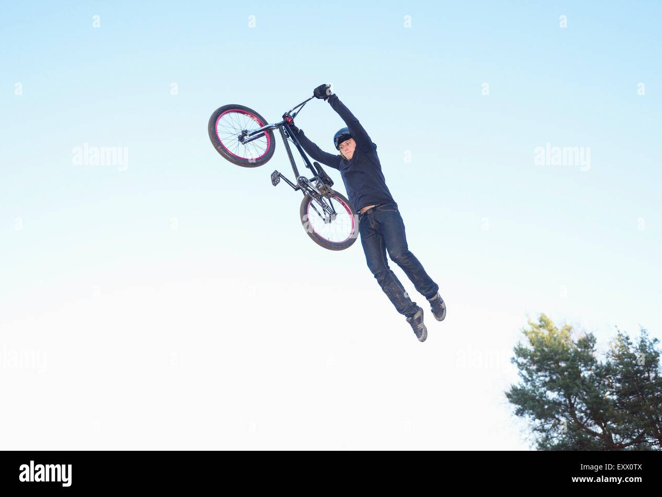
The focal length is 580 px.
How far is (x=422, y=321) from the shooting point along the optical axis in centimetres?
635

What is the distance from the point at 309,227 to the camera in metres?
7.06

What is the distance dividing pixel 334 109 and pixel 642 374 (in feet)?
60.7

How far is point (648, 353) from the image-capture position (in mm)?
20480

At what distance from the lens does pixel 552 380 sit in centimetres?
2106

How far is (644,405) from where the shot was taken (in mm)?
19042

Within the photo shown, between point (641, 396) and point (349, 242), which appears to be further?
point (641, 396)

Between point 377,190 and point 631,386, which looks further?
point 631,386

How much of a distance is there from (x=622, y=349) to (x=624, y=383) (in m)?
1.39

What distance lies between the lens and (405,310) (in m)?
6.36

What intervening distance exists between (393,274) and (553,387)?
54.4 feet

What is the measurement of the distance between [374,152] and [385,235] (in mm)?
1040

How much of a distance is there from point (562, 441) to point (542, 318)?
645 centimetres

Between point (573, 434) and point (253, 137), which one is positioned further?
point (573, 434)

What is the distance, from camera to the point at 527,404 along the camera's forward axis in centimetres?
2084

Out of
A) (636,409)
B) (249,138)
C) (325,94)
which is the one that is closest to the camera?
(325,94)

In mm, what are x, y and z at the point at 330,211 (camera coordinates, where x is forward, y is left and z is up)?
(7246, 3, 466)

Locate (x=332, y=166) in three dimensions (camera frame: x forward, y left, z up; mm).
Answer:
(7043, -16, 1000)

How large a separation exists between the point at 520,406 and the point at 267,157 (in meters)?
17.7

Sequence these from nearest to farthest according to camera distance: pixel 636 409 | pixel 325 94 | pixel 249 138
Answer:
pixel 325 94 → pixel 249 138 → pixel 636 409

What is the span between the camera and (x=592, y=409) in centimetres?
1965

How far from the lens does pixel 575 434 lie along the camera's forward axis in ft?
62.8

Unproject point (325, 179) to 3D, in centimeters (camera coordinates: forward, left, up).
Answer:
(724, 7, 87)
